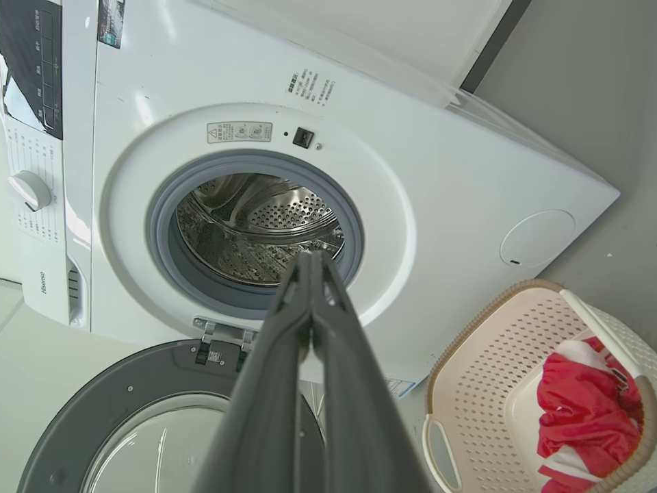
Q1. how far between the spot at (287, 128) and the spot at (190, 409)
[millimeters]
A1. approx. 469 millimeters

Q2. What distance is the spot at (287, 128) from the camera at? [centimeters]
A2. approx. 41.9 centimeters

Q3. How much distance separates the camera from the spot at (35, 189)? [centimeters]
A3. approx. 43.8 centimeters

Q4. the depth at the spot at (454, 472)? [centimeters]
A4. approx. 49.5 centimeters

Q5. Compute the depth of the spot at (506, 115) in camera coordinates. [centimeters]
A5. approx. 80.5 centimeters

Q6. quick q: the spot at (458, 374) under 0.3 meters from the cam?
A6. nope

